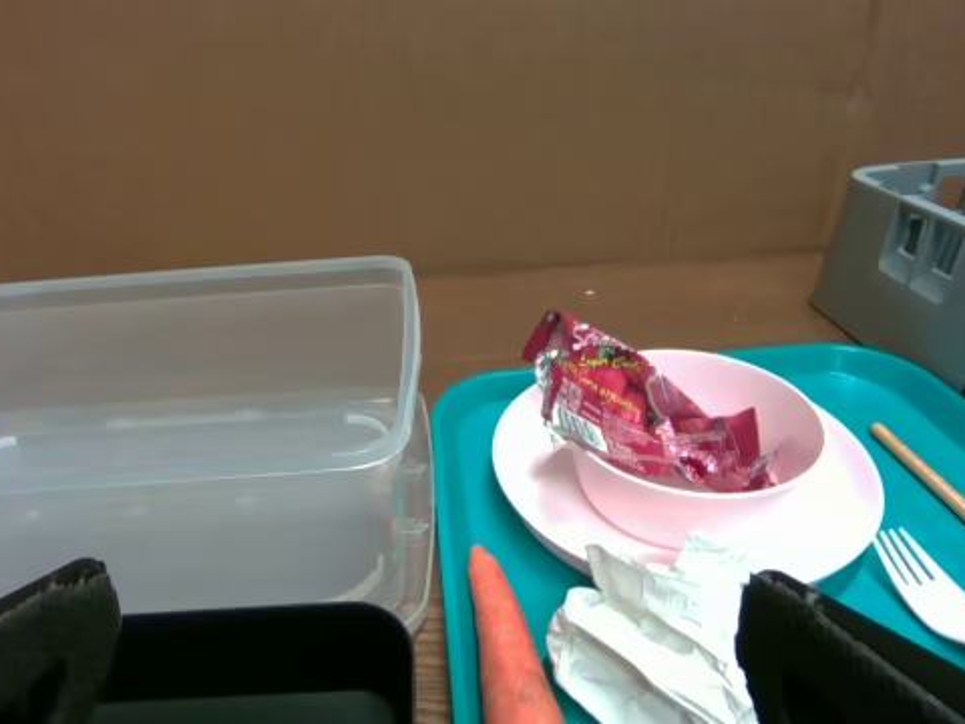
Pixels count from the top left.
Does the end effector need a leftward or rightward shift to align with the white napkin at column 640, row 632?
Right.
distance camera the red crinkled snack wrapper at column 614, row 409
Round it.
About 13 in.
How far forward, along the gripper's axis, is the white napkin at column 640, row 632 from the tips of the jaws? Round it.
About 4 in.
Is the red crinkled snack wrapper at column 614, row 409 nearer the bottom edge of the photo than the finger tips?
No.
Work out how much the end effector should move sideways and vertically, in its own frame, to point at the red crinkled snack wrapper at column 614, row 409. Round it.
Right: 4 in / down: 4 in.
